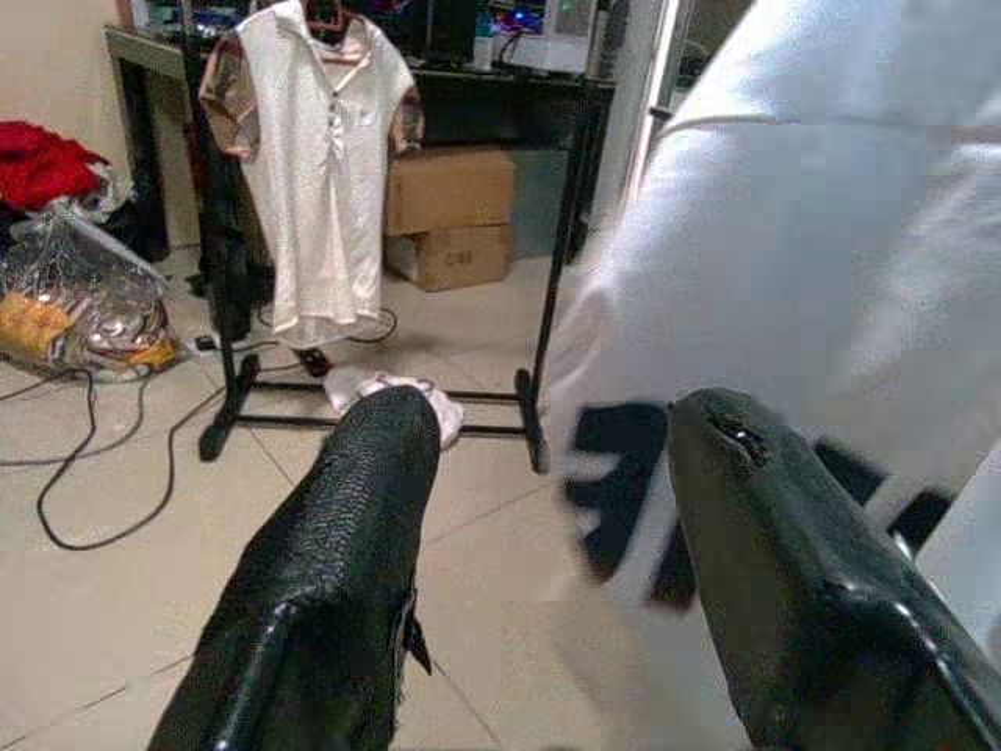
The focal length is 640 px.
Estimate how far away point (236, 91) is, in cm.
103.7
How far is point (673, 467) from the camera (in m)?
0.101
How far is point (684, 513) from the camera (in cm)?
9.2
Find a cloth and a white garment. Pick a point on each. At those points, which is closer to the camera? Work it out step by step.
Cloth: pixel (349, 384), depth ≈ 155.0 cm
White garment: pixel (315, 172), depth ≈ 118.2 cm
Comparison: 118.2 < 155.0
Closer: white garment
